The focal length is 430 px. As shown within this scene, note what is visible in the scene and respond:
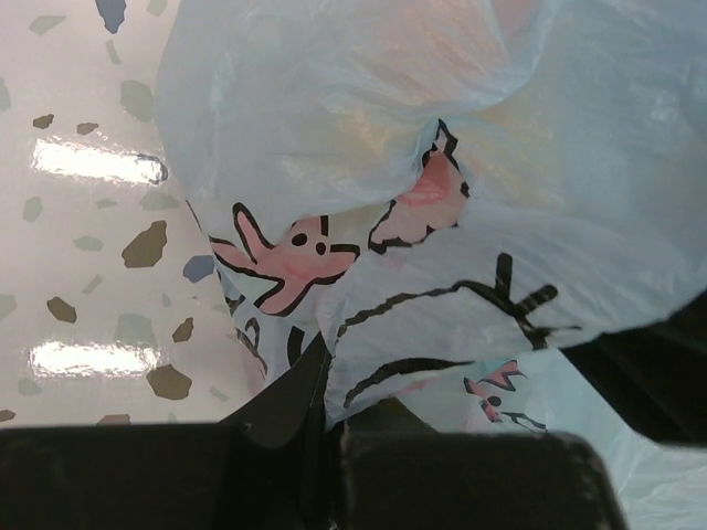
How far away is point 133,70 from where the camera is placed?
7.71 inches

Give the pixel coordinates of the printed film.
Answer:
(497, 166)

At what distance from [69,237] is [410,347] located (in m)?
0.176

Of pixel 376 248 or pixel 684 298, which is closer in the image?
pixel 684 298

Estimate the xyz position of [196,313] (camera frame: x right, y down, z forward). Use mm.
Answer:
(-80, 22, 210)

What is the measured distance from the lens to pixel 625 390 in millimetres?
112

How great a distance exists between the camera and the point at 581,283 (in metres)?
0.081

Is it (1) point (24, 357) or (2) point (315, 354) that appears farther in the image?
(1) point (24, 357)

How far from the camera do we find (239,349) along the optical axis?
8.54 inches

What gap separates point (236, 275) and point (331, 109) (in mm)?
68

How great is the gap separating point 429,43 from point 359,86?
20 mm

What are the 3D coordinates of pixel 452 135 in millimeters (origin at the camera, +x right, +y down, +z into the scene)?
(22, -32, 104)

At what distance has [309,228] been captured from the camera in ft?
0.409

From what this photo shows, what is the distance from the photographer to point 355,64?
11.3 cm

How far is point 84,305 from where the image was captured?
194 mm

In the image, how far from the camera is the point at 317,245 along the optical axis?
0.126 m

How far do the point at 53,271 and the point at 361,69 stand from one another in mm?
166

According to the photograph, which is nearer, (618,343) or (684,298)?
(684,298)
